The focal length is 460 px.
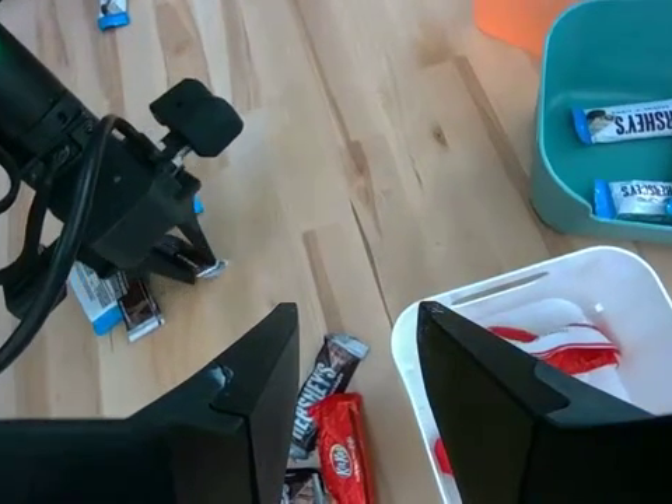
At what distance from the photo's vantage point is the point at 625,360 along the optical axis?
0.272 m

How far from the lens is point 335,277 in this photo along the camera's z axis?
33.8 centimetres

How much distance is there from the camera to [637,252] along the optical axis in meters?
0.309

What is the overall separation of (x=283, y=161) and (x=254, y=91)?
0.080 meters

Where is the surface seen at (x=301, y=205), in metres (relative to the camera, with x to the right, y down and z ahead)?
(-0.028, -0.037, 0.361)

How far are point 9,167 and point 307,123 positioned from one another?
220 mm

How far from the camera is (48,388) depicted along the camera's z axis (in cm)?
34.4

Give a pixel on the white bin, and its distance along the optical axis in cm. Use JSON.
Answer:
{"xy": [611, 317], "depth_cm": 27.4}

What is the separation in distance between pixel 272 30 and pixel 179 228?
22.5 centimetres

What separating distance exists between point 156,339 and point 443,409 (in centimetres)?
30.0

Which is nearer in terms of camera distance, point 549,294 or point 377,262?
point 549,294

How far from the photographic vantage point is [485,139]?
14.01 inches

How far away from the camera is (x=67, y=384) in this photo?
343 millimetres

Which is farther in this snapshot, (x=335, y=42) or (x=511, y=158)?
(x=335, y=42)

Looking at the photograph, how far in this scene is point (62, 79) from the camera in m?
0.447

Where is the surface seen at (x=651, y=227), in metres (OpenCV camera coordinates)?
(0.182, -0.014, 0.264)

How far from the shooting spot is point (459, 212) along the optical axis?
13.39 inches
